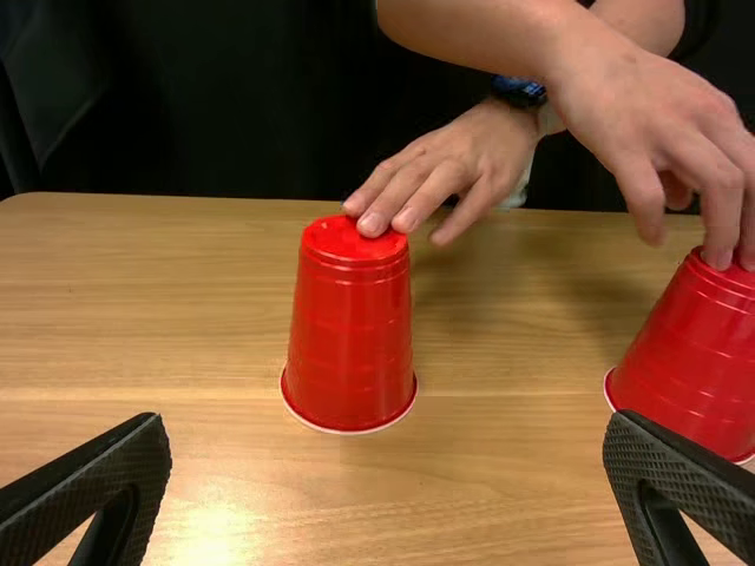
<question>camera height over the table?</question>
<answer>Around 22.9 cm.</answer>
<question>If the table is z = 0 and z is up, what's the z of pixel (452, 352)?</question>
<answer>Around 0.0 cm.</answer>
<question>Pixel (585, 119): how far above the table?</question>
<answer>Around 17.9 cm.</answer>
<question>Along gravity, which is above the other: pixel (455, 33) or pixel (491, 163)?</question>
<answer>Pixel (455, 33).</answer>
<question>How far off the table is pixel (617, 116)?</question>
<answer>Around 18.4 cm.</answer>
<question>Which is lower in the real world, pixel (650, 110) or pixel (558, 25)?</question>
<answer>Pixel (650, 110).</answer>
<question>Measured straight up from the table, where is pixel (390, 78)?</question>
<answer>Around 14.4 cm.</answer>
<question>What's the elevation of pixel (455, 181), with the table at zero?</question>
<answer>Around 13.6 cm.</answer>
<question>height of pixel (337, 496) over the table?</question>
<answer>Around 0.0 cm.</answer>
